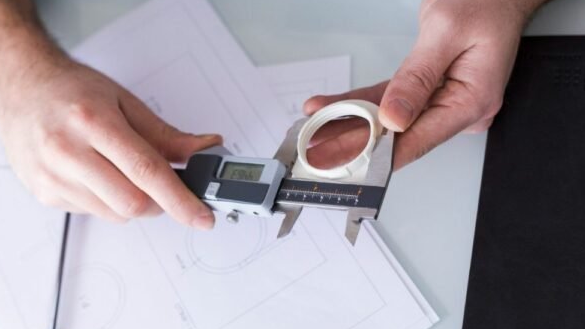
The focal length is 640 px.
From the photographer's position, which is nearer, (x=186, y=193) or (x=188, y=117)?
(x=186, y=193)

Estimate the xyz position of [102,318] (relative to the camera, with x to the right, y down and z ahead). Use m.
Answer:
(-0.23, 0.19, 0.78)

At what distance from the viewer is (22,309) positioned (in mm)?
815

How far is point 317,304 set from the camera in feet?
2.28

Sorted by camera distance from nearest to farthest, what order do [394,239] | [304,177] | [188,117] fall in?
[304,177], [394,239], [188,117]

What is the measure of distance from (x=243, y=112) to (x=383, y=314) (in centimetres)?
29

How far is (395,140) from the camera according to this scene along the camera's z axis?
60 cm

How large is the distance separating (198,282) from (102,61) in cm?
37

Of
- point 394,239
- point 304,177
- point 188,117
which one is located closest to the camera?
point 304,177

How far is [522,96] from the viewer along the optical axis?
0.70 metres

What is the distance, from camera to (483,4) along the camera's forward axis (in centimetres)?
68

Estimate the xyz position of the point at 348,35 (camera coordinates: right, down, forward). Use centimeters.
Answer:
(7, -16, 80)

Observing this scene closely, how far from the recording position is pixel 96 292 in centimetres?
79

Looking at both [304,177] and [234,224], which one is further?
[234,224]

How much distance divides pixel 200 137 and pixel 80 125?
0.45ft

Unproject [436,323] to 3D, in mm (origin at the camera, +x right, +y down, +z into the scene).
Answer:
(147, 163, 663)

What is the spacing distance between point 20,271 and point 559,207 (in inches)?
26.0

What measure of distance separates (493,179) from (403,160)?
107 mm

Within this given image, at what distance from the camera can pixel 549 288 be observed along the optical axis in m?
0.62

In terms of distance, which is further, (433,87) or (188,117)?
(188,117)

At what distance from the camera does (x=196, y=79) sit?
83 cm

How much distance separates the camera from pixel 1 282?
2.74 feet

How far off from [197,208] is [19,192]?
1.27ft
